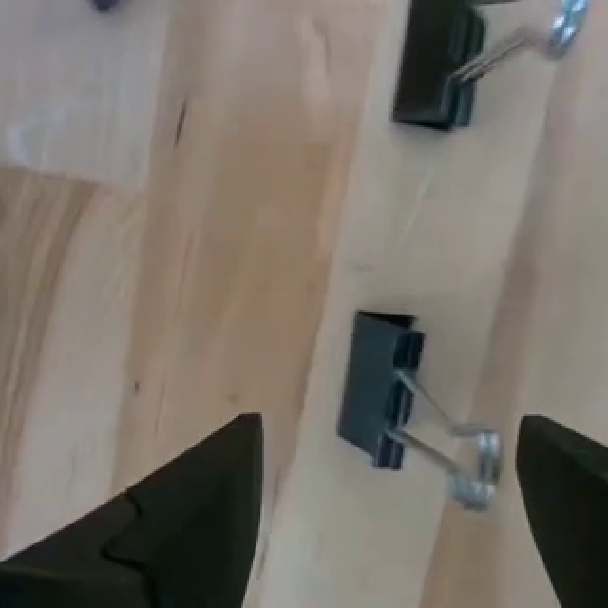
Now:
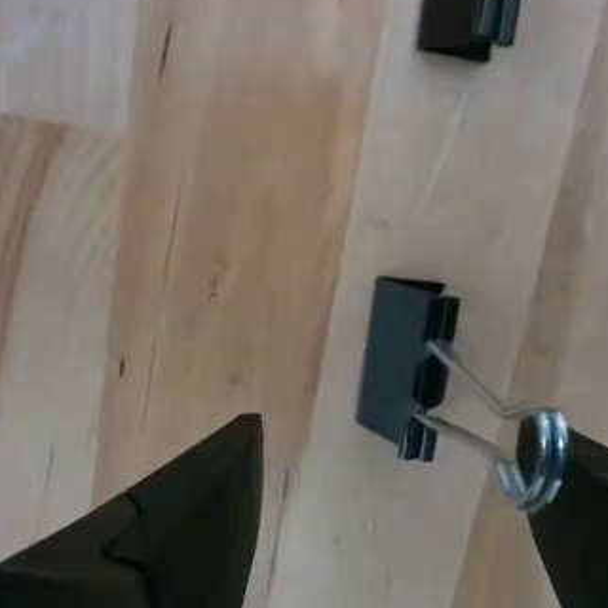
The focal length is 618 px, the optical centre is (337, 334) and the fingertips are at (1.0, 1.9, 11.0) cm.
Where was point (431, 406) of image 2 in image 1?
[400, 423]
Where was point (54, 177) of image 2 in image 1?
[84, 225]
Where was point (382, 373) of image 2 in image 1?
[360, 393]
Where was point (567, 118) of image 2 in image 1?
[521, 180]
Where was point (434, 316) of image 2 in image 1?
[402, 347]
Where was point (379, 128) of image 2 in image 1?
[359, 187]
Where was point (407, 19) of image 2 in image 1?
[385, 96]
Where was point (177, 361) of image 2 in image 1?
[185, 381]
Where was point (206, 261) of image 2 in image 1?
[211, 295]
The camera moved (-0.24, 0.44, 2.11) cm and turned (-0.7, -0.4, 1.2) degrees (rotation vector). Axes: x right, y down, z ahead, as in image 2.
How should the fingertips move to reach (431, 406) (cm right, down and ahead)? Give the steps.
Match in image 1: (400, 423)
Lens distortion: small
With the camera's turn undone = (400, 423) rotated by (0.7, 0.4, -1.2) degrees = (406, 414)
Shift in x = 406 − 431 = -25 px
Pixels from centre = 406 − 337 = 69 px
Depth = (focal length × move right − pixels from centre × move ahead) ÷ shift = (618 × (-0.24) − 69 × 2.11) ÷ (-25) = (-148.32 − 145.59) ÷ (-25) = -293.91 ÷ (-25) = 11.8 cm
Right of the camera = (x − centre x) × depth ÷ focal length = (431 − 337) × 11.8 ÷ 618 = 1.8 cm
Down from the camera = (y − centre y) × depth ÷ focal length = (406 − 334) × 11.8 ÷ 618 = 1.4 cm
From the fingertips = (right, down, depth) − fingertips = (1.8, 1.4, 11.8) − (1.0, 1.9, 11.0) = (0.8, -0.5, 0.8) cm
Between the fingers? maybe
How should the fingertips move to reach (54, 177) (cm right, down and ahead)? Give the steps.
Match in image 1: (84, 225)
Lens distortion: small
With the camera's turn undone = (84, 225) rotated by (0.7, 0.4, -1.2) degrees = (86, 223)
Shift in y = 223 − 177 = 46 px
Pixels from centre = 223 − 334 = -111 px
Depth = (focal length × move down − pixels from centre × move ahead) ÷ shift = (618 × 0.44 − (-111) × 2.11) ÷ 46 = (271.92 − (-234.21)) ÷ 46 = 506.13 ÷ 46 = 11.0 cm
Right of the camera = (x − centre x) × depth ÷ focal length = (54 − 337) × 11.0 ÷ 618 = -5.0 cm
Down from the camera = (y − centre y) × depth ÷ focal length = (177 − 334) × 11.0 ÷ 618 = -2.8 cm
From the fingertips = (right, down, depth) − fingertips = (-5.0, -2.8, 11.0) − (1.0, 1.9, 11.0) = (-6.0, -4.7, 0.0) cm
Between the fingers? no
